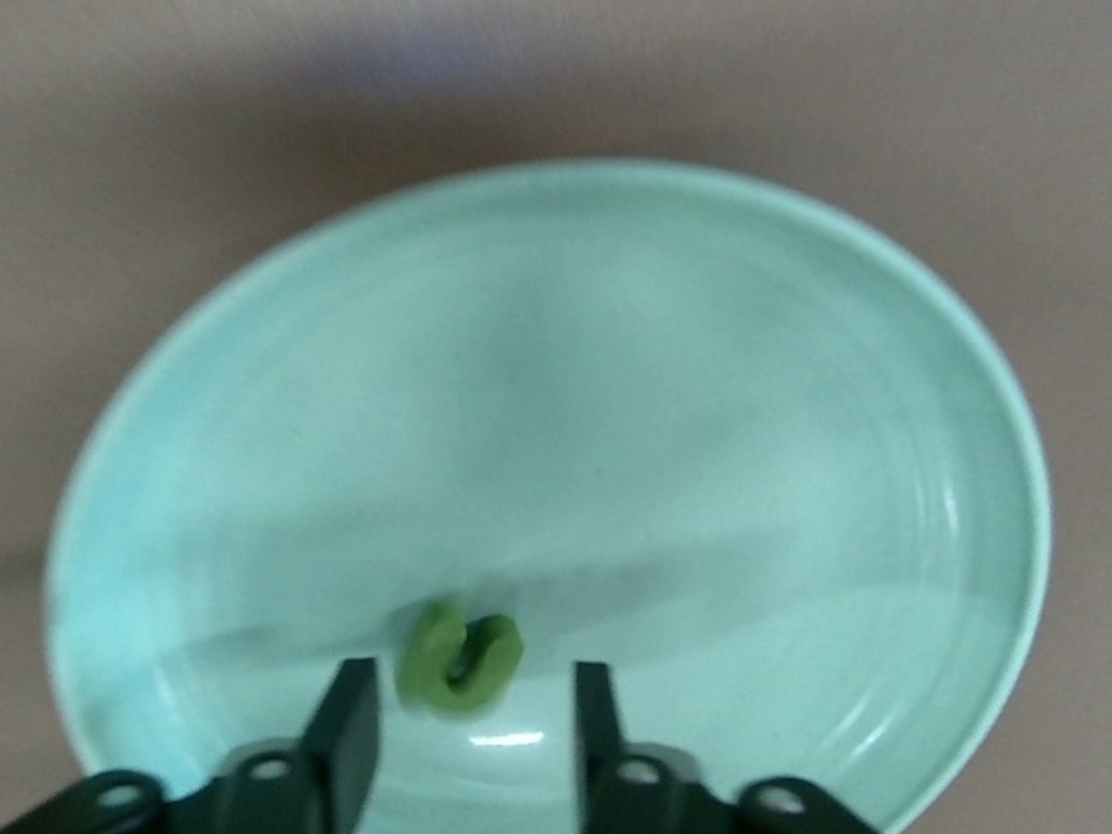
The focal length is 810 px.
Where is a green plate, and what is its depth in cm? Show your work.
Location: (279, 391)
Edges: (47, 637), (1036, 433)
Span in pixels = √((1036 − 47)² + (637 − 433)²) = 1010 px
Physical span ≈ 18.5 cm
Depth = focal length × physical span / span in pixels = 810 × 18.5 / 1010 = 14.8 cm
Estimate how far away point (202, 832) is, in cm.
11.0
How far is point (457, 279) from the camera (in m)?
0.144
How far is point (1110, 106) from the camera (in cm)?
15.1
